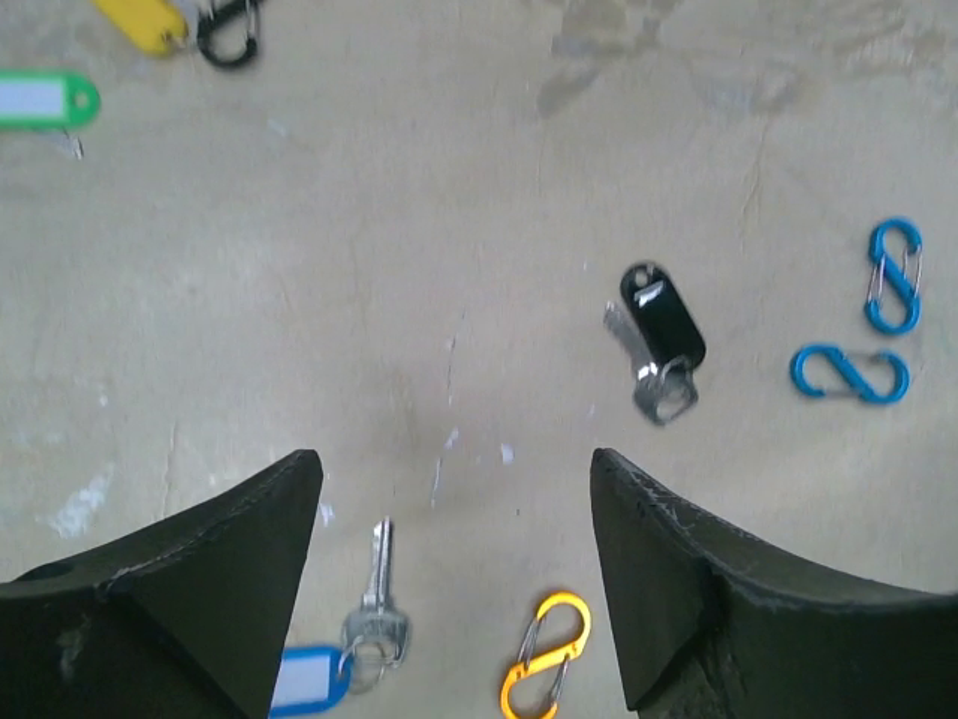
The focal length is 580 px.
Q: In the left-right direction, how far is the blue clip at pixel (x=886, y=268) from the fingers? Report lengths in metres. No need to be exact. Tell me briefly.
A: 0.18 m to the right or so.
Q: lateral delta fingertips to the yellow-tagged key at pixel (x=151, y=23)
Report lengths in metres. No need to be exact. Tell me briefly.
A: Close to 0.12 m to the left.
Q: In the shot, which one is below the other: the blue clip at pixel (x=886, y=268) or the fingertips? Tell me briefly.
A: In the shot, the fingertips are below the blue clip at pixel (x=886, y=268).
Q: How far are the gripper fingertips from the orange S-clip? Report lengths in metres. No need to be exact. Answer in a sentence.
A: Distance is 0.11 m.
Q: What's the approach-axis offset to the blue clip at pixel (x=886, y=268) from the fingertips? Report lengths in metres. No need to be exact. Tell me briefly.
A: Something like 0.12 m.
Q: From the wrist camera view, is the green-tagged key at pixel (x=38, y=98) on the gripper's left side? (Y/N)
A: Y.
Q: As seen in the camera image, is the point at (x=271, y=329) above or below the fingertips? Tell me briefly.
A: In the camera image, the point at (x=271, y=329) is above the fingertips.
